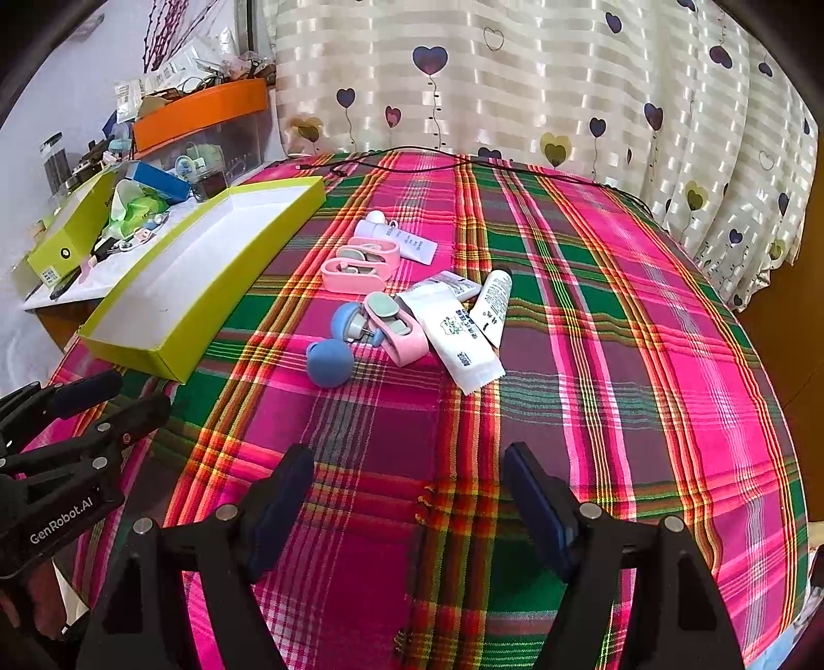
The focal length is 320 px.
Operator: If you walked around to the far side and faced the camera, would the blue ball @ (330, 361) be on your left or right relative to the white packet @ (456, 338)?
Robot: right
Operator: If this photo were rotated 180 degrees, which side of the white packet @ (456, 338) would the blue ball be on: right or left?
Robot: right
Operator: From which side should air be blown at the plaid cloth @ (636, 389) to move it toward the photo's middle, left or right?
Robot: right
